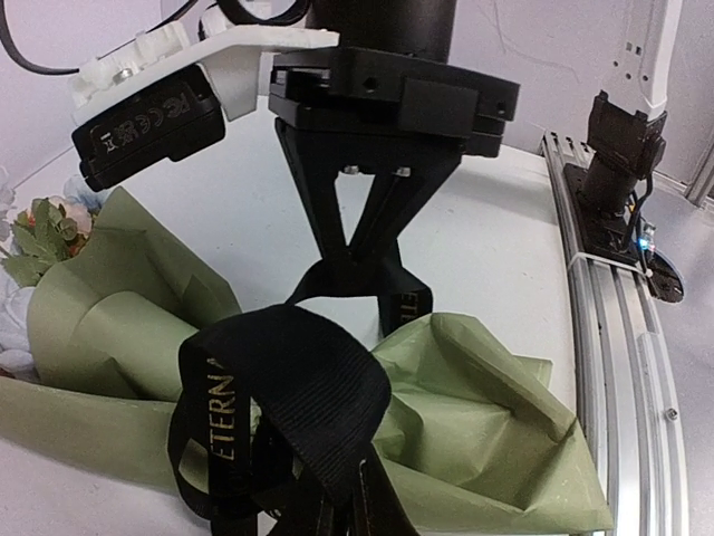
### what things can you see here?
there's a bouquet wrapped in green paper with a black ribbon, some black robot grippers, a small black camera and a metal rail on a white table.

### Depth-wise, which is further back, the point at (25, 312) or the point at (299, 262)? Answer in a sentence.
The point at (299, 262) sits farther back.

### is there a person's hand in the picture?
no, there aren't any hands in view.

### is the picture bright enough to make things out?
yes, it's well lit, though it looks a bit grainy.

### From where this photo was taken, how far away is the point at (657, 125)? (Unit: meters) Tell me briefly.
Estimated at 0.277 meters.

